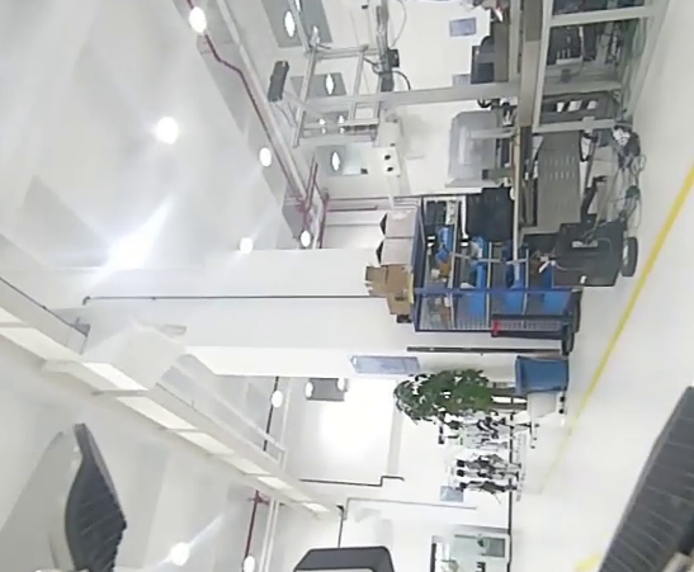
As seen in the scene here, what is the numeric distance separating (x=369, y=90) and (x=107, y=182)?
262.1 centimetres

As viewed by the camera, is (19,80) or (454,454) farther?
(454,454)

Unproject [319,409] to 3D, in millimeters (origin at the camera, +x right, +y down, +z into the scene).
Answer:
(-377, 1781, 7693)

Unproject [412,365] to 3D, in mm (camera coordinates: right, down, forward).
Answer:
(724, 934, 6084)

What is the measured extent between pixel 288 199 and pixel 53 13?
3.160 meters

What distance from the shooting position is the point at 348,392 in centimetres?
757.9

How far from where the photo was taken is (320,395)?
303.01 inches

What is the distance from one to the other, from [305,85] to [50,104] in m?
2.048

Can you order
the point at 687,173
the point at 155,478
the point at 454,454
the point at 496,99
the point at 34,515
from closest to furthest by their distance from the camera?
the point at 34,515 → the point at 687,173 → the point at 496,99 → the point at 155,478 → the point at 454,454

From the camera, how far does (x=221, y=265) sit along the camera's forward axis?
649.5cm

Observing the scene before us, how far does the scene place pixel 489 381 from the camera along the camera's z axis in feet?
19.863

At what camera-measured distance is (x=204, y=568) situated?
631.2cm

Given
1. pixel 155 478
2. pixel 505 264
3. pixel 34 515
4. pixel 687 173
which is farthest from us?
pixel 155 478

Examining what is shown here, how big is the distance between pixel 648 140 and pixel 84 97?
4668 millimetres

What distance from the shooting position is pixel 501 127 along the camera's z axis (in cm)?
444.6

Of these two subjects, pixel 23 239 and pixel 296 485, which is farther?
pixel 296 485

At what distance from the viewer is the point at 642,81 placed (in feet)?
12.442

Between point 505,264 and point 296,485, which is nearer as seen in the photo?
point 505,264

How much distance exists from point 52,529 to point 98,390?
21.403ft

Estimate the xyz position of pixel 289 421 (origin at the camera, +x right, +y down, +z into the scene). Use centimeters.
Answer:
(-79.3, 198.2, 778.0)

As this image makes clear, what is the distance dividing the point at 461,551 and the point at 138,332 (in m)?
4.622

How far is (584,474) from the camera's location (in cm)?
432.3

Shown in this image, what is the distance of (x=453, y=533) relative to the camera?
6751mm
